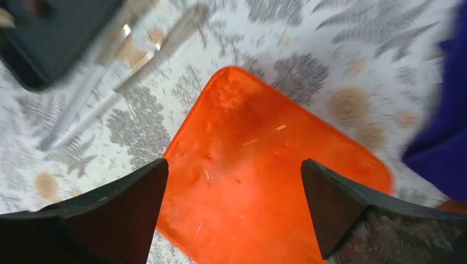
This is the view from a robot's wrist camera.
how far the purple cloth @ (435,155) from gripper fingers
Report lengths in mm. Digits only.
204
